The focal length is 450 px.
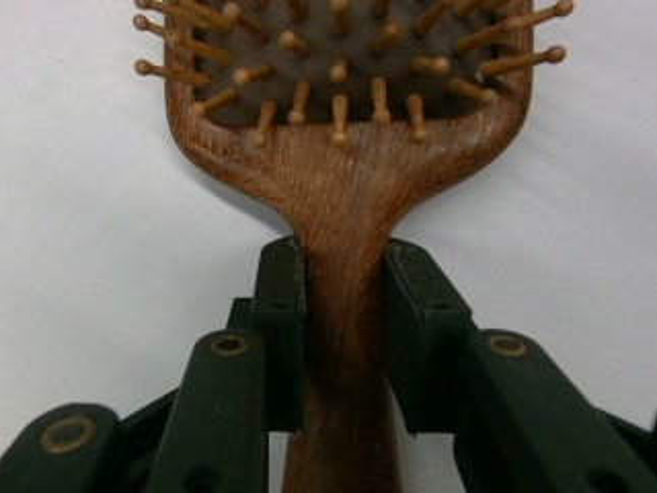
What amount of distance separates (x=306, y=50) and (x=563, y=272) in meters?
0.083

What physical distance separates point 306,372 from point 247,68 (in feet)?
0.198

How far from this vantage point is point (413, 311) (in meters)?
0.074

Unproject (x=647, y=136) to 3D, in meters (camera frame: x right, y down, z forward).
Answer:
(0.081, -0.028, 0.118)

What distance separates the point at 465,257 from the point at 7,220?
0.119 m

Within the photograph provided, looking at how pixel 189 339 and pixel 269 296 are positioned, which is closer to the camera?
pixel 269 296

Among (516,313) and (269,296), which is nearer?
(269,296)

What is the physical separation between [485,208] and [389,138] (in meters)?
0.041

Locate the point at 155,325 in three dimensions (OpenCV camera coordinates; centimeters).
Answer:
(-4.4, 2.0, 11.1)

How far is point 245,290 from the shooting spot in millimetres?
113

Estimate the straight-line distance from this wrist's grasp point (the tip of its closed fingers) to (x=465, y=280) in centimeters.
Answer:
3.4

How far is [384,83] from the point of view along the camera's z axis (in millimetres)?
88

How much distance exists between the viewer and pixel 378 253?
0.091 metres

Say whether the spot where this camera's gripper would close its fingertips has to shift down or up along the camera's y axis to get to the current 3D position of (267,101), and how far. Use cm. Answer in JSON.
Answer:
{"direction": "up", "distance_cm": 3.5}

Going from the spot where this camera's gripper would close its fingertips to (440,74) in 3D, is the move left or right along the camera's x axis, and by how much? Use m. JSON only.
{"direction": "right", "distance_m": 0.020}

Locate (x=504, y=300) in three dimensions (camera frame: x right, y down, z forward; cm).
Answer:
(4.5, 1.4, 11.8)

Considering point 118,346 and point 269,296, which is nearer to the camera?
point 269,296

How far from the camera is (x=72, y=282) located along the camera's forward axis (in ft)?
0.358

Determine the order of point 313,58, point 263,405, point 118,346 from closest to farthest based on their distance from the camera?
point 263,405
point 313,58
point 118,346

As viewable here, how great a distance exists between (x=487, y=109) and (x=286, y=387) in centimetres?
6.6

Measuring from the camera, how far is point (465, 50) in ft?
0.285

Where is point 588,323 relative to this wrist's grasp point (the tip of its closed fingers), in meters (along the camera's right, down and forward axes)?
(0.064, 0.013, 0.004)

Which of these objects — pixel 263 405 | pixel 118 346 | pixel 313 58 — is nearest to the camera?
pixel 263 405

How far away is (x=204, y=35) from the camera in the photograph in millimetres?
88

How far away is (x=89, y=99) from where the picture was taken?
11.3 centimetres

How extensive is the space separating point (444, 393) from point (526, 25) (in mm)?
69

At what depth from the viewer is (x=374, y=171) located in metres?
0.090
